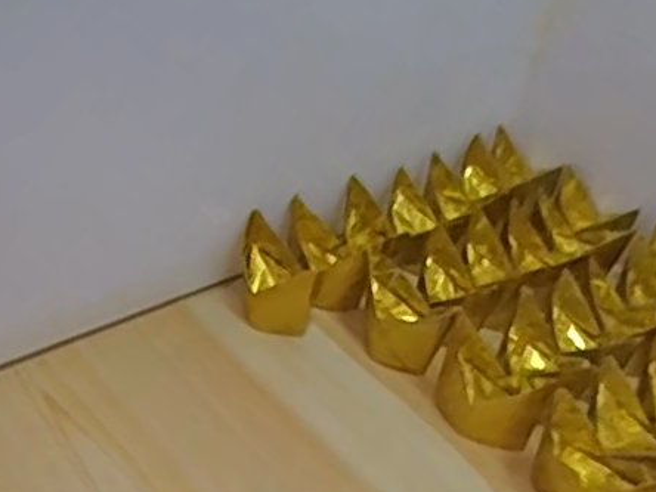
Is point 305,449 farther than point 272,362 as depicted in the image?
No

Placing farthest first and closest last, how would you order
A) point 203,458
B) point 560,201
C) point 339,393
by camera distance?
point 560,201 > point 339,393 > point 203,458

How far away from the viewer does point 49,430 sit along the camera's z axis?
0.38 meters

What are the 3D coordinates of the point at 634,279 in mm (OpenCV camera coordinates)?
(170, 19, 519)

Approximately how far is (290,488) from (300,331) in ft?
0.34

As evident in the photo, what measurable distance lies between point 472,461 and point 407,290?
0.10 m

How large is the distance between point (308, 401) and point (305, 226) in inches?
4.22

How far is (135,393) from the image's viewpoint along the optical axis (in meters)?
0.41

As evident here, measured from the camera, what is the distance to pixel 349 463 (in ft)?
1.31

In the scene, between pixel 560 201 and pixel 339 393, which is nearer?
pixel 339 393

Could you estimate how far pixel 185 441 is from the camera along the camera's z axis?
0.39 m

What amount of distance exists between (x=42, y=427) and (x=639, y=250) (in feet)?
1.09

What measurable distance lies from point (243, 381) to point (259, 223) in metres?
0.09

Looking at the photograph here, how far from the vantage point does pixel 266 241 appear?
0.47m

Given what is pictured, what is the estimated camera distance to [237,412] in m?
0.41

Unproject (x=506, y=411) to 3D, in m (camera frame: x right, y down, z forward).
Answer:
(0.080, 0.075, 0.417)

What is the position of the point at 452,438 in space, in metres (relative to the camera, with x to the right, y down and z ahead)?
(0.058, 0.090, 0.427)

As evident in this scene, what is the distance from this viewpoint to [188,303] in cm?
47.1

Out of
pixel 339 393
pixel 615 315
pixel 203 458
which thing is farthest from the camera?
pixel 615 315

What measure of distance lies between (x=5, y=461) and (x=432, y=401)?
0.663ft

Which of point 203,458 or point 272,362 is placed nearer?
point 203,458

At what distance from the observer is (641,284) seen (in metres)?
0.52

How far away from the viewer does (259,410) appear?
0.42 m
